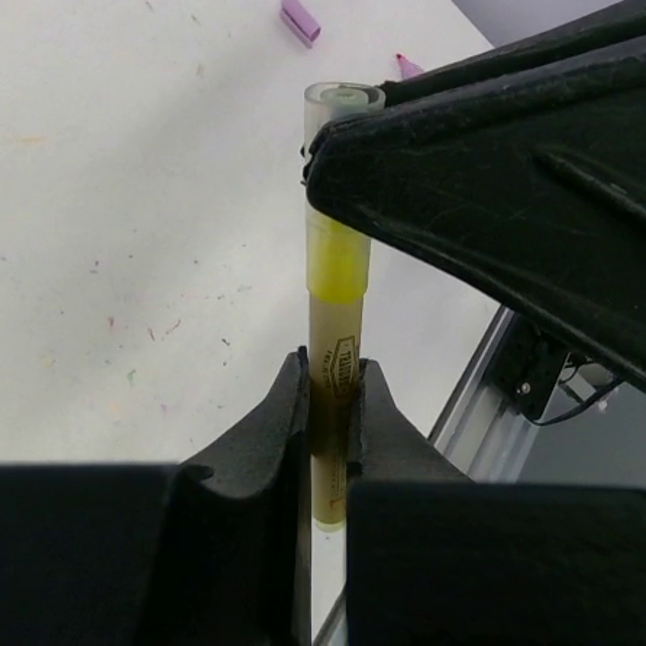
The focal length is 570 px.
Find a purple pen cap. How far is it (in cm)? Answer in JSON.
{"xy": [300, 22], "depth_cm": 49.9}
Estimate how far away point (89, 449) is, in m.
0.36
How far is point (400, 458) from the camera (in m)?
0.08
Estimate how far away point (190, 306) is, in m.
0.41
